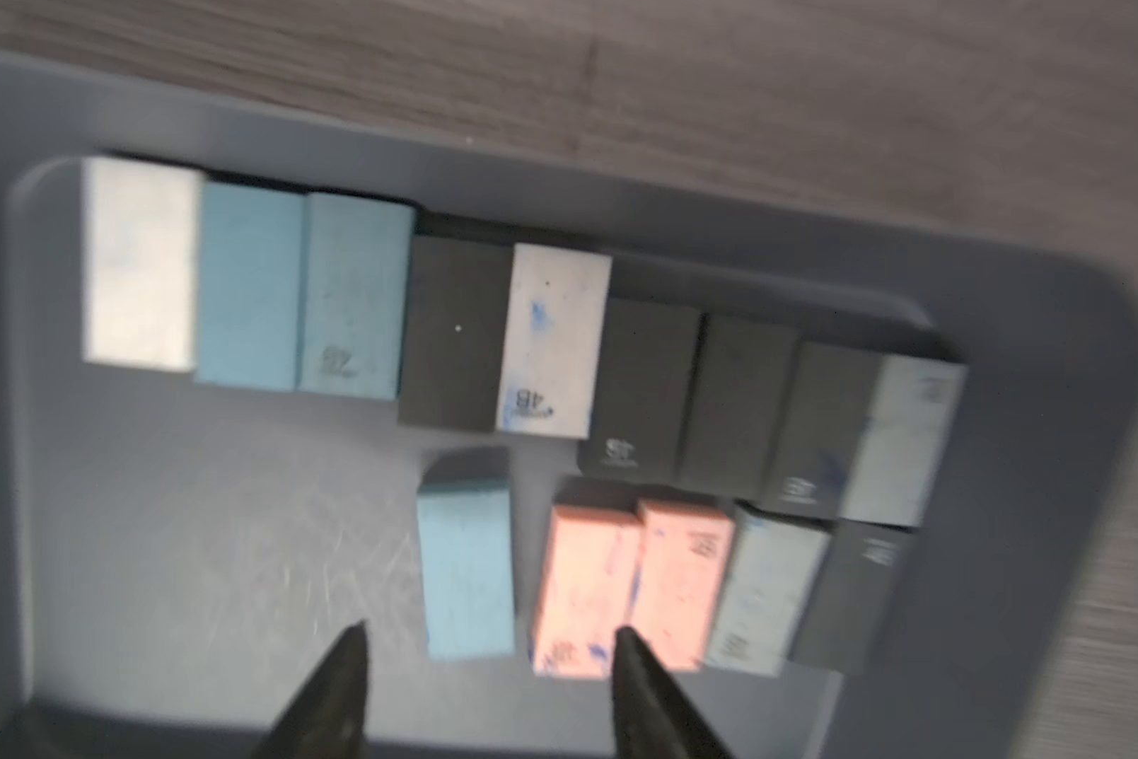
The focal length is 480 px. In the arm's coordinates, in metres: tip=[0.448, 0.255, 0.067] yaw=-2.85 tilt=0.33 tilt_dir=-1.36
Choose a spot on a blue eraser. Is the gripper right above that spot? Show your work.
Blue eraser: at (467, 574)
Where the gripper would land: (500, 563)
Error right in the picture ≈ -0.008 m
Error up in the picture ≈ -0.003 m
Picture right, in the arm's axes = (cos(yaw), sin(yaw)) = (cos(-2.85), sin(-2.85)) = (-0.958, -0.287)
Picture up, in the arm's axes = (-sin(yaw), cos(yaw)) = (0.287, -0.958)
Move = error right * picture right + error up * picture up = -0.008 * (-0.958, -0.287) + (-0.003) * (0.287, -0.958) = (0.007, 0.005) m
Target = tip + move = (0.448, 0.255) + (0.007, 0.005) = (0.455, 0.260) m
Distance to move = sqrt(0.007^2 + 0.005^2) = 0.009 m
Lined up (within 0.02 m)? 0.009 < 0.02, so yes
